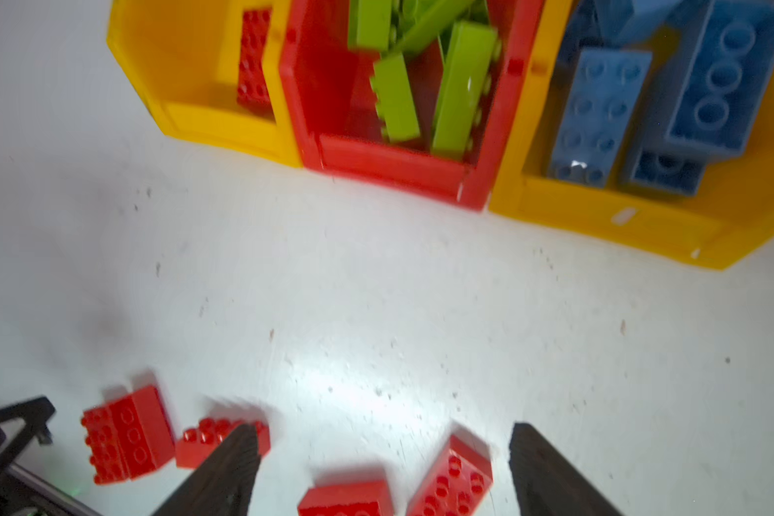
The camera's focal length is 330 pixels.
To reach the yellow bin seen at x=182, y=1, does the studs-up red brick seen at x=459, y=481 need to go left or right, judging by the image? left
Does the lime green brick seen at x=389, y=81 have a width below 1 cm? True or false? false
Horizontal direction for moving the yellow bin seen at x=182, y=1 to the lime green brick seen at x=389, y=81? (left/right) right
